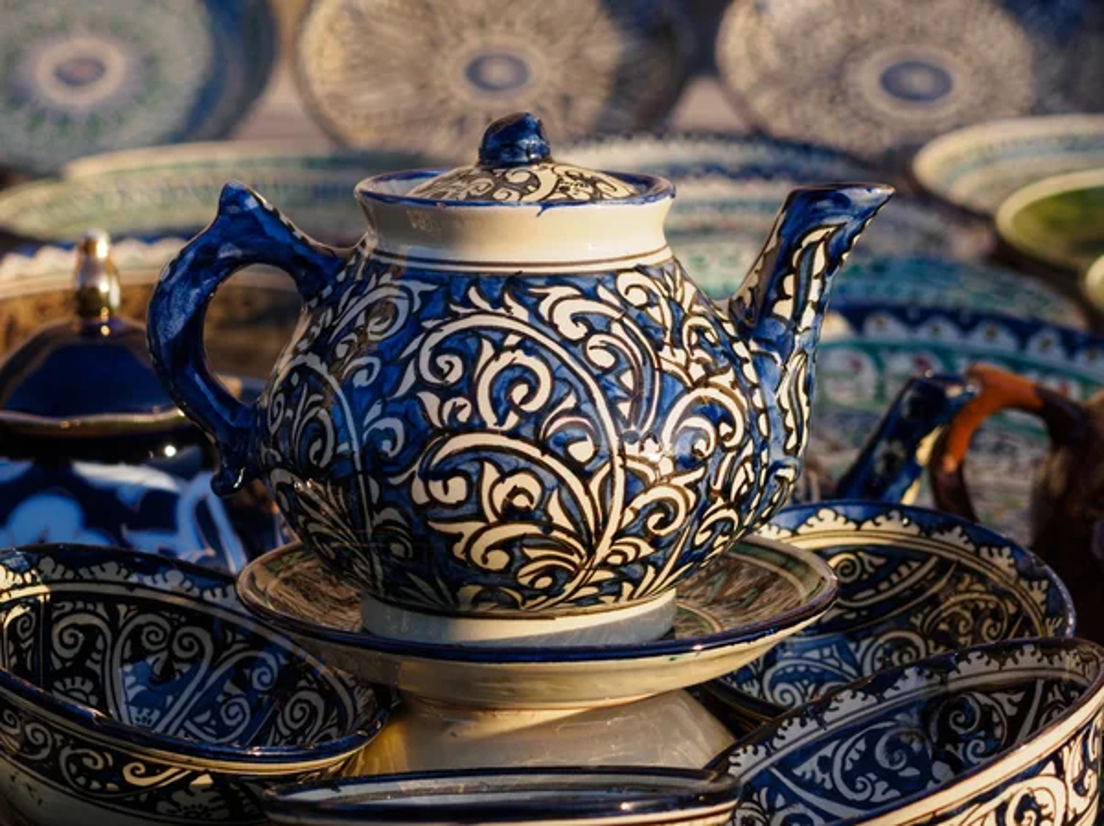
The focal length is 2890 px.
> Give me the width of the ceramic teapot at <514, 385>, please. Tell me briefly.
In reality, the ceramic teapot at <514, 385> is 0.19 m wide.
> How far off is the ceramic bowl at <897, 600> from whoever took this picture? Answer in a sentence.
Relative to the camera, the ceramic bowl at <897, 600> sits at a depth of 1.03 m.
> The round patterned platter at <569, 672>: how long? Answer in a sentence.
Lengthwise, the round patterned platter at <569, 672> comes in at around 0.17 m.
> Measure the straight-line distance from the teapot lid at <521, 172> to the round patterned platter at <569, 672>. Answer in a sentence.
The straight-line distance between the teapot lid at <521, 172> and the round patterned platter at <569, 672> is 0.15 m.
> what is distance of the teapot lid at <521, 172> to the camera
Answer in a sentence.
Relative to the camera, the teapot lid at <521, 172> sits at a depth of 0.87 m.
